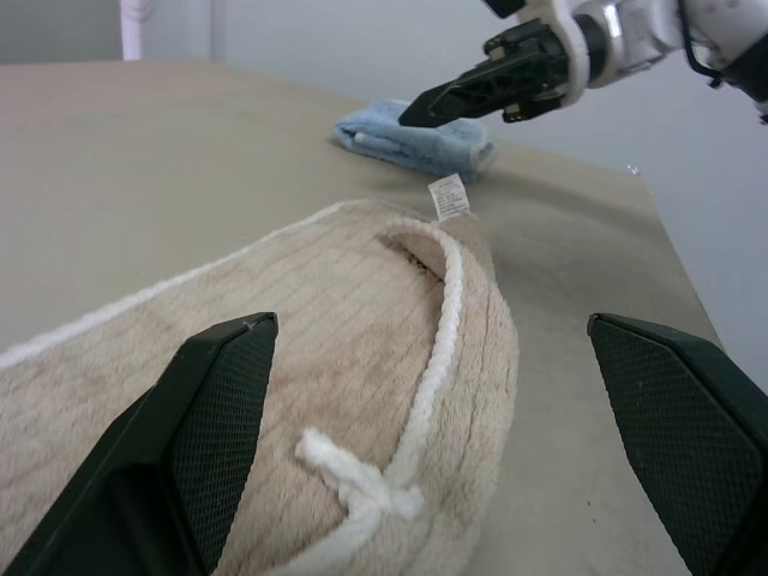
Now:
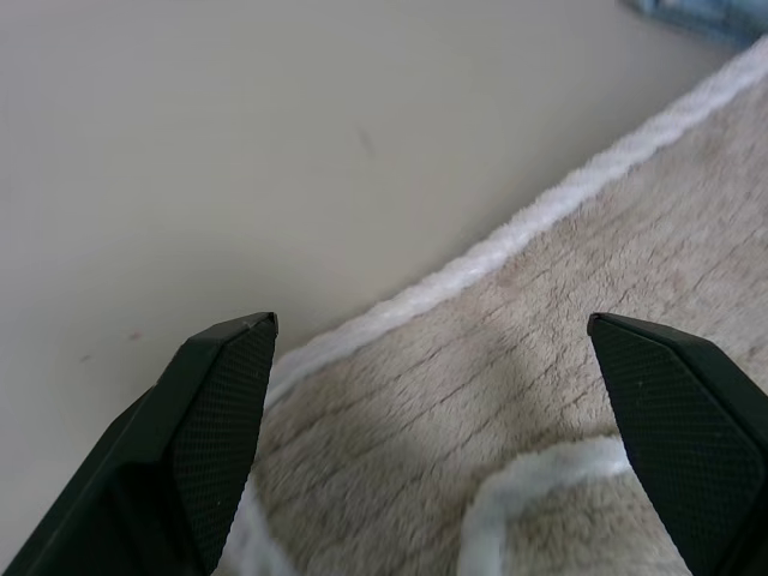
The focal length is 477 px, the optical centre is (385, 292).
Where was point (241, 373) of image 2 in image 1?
on the gripper
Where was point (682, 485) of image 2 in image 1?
on the gripper
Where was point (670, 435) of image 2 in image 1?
on the gripper
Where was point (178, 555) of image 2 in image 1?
on the gripper
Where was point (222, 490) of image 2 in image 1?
on the gripper
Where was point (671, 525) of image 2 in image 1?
on the gripper
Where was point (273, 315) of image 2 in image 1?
on the gripper
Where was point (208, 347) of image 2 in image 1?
on the gripper
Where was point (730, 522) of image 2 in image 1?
on the gripper
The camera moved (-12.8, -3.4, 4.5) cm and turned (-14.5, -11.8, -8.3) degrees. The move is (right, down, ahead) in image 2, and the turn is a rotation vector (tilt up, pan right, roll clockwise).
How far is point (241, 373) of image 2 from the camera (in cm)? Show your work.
In image 1: it moves with the camera, so can't triangulate
Estimated depth ≈ 8.2 cm
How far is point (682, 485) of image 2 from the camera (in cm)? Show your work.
In image 1: it moves with the camera, so can't triangulate
Estimated depth ≈ 7.2 cm
